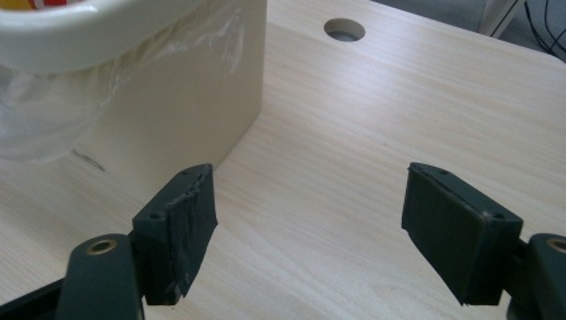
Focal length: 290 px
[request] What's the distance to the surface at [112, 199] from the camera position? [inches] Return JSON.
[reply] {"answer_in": 8.4}
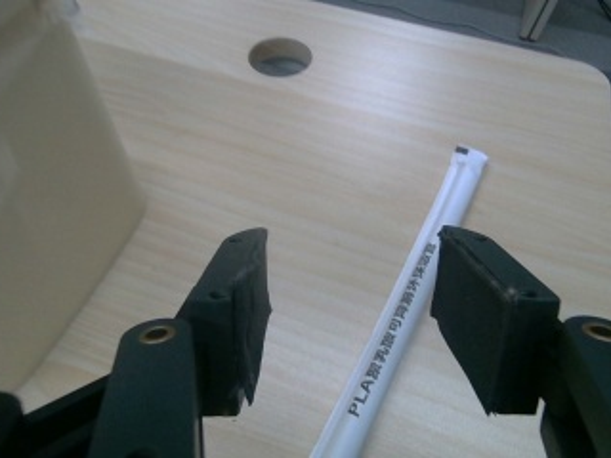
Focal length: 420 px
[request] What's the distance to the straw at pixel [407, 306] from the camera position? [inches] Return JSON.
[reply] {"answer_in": 8.5}
